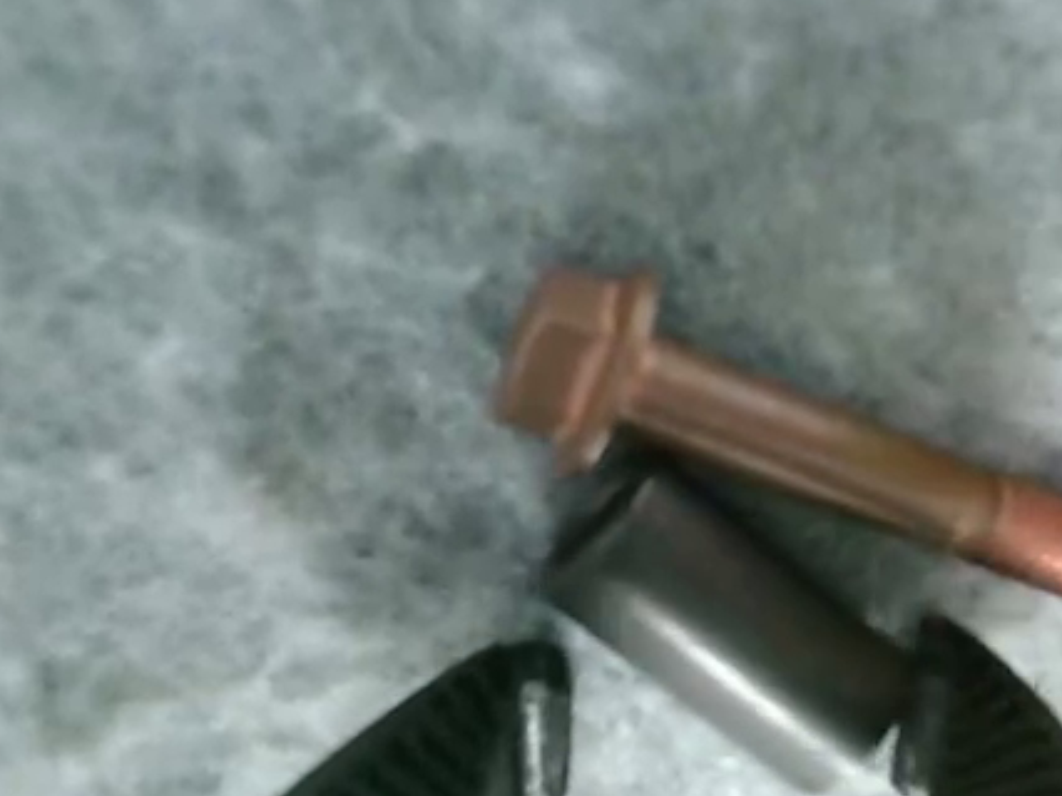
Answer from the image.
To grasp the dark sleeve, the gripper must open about 1.5 centimetres.
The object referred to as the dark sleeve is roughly 3.3 centimetres long.
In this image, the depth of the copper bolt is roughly 9.5 centimetres.
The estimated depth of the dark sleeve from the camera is 9.6 centimetres.
